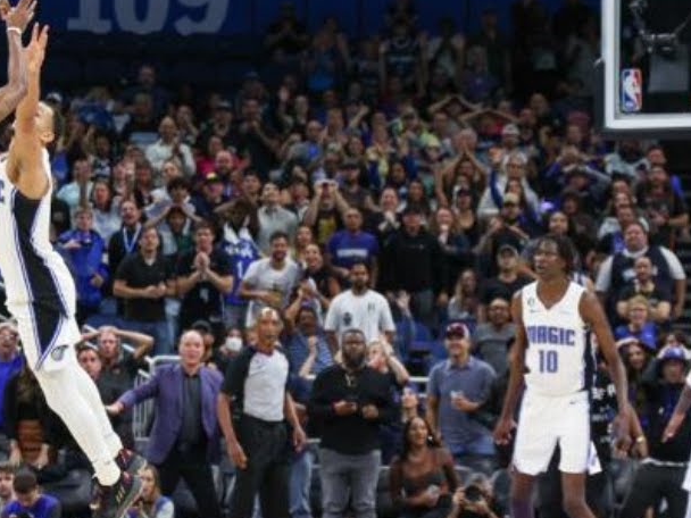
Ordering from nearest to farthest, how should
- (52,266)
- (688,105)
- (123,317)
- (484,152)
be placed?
(52,266), (688,105), (123,317), (484,152)

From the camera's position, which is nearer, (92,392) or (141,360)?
(92,392)

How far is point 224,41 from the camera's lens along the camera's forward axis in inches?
1188

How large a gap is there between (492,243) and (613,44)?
419cm

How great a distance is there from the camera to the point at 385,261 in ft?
73.0

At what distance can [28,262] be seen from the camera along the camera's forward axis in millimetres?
11533

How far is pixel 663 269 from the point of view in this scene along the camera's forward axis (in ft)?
71.3

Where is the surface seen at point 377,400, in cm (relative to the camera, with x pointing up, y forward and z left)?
(-116, 1901, -26)

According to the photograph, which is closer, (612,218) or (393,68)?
(612,218)

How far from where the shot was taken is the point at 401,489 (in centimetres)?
1947

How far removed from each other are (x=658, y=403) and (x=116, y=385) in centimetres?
456

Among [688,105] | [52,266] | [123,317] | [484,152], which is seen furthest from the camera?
[484,152]

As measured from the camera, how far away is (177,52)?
30.0 metres

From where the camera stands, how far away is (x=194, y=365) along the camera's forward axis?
1909 centimetres

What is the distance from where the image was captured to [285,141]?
2542cm

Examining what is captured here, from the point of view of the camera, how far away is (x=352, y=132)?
24763 millimetres

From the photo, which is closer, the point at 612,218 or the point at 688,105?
the point at 688,105

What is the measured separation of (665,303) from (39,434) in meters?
5.93

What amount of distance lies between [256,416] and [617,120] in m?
3.74

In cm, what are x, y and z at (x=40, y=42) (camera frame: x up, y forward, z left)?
(107, 1131, 150)

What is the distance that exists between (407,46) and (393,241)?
6866 millimetres

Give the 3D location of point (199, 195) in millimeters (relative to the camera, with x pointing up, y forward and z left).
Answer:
(637, 23323, 1475)

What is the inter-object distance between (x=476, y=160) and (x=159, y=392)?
6.32 meters
